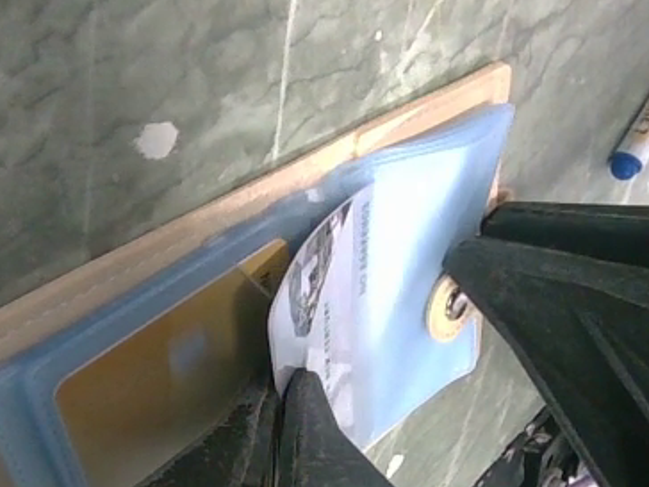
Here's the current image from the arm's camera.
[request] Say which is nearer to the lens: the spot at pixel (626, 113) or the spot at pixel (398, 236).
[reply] spot at pixel (398, 236)
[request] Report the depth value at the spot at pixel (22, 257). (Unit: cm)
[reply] 11
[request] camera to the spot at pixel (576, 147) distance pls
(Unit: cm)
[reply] 24
